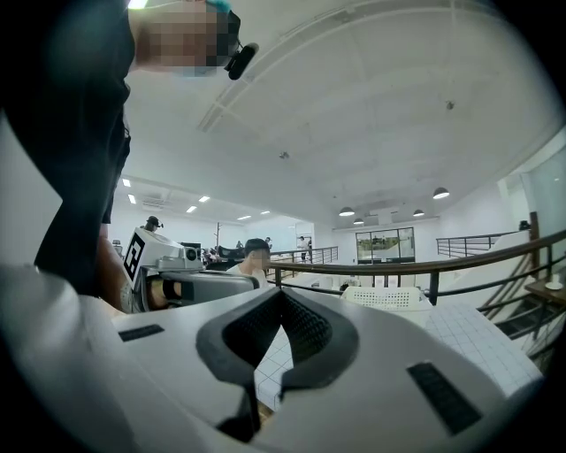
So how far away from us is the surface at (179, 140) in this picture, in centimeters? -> Estimated at 194 centimeters.
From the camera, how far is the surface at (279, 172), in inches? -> Roughly 154 inches from the viewpoint.
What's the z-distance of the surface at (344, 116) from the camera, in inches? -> 87 inches or so.
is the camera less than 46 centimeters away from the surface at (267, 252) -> No.
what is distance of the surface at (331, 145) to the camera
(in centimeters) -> I'd estimate 315 centimeters.
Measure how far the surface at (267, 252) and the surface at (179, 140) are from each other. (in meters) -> About 2.79 meters.
